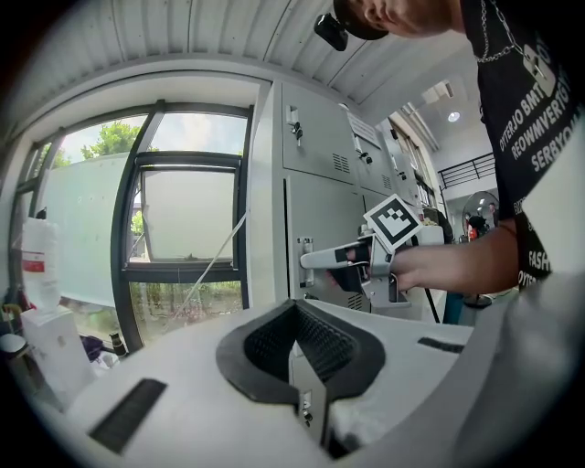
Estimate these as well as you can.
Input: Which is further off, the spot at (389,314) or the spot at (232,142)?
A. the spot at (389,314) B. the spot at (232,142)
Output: B. the spot at (232,142)
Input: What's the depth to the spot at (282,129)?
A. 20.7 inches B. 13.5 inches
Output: B. 13.5 inches
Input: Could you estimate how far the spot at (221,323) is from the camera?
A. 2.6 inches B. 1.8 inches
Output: A. 2.6 inches
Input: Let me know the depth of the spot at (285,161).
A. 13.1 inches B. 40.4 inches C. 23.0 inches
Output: A. 13.1 inches
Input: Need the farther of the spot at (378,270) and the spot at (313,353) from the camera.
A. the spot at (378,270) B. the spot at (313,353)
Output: A. the spot at (378,270)
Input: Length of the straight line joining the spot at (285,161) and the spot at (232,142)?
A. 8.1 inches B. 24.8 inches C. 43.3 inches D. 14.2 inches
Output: C. 43.3 inches
